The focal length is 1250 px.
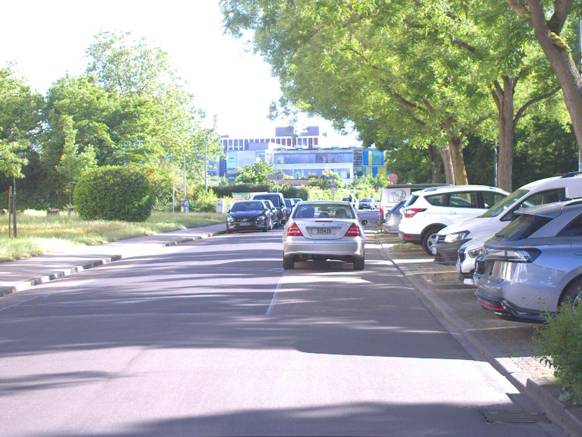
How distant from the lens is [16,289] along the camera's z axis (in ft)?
74.2

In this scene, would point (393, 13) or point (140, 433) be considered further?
point (393, 13)

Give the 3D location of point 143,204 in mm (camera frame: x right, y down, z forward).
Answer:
(-6865, -656, 57924)

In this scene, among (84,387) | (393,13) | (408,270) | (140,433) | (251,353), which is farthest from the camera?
(393,13)

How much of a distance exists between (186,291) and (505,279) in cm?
891

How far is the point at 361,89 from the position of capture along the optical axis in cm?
4743

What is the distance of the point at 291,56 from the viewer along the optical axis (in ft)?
103

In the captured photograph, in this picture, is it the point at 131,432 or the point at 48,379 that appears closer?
the point at 131,432

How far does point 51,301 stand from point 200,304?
2824mm

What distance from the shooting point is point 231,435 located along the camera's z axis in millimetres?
8384

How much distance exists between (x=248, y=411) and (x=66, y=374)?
248 centimetres

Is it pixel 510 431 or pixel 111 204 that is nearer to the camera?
pixel 510 431

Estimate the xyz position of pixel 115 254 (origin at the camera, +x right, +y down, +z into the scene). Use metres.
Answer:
(-5.13, 1.04, 36.49)

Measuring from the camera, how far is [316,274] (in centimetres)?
2575

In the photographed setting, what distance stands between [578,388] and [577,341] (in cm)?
49

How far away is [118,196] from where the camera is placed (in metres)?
57.7

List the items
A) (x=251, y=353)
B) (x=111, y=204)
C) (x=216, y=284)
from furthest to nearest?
(x=111, y=204) → (x=216, y=284) → (x=251, y=353)

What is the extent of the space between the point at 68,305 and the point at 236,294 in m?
2.79

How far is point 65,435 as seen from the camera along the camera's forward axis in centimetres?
835

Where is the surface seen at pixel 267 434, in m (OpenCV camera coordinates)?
(-0.16, 1.46, 8.48)

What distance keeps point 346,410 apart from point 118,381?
2.39m

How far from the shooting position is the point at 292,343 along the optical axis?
1380 centimetres

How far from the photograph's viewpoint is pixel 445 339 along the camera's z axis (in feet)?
47.6
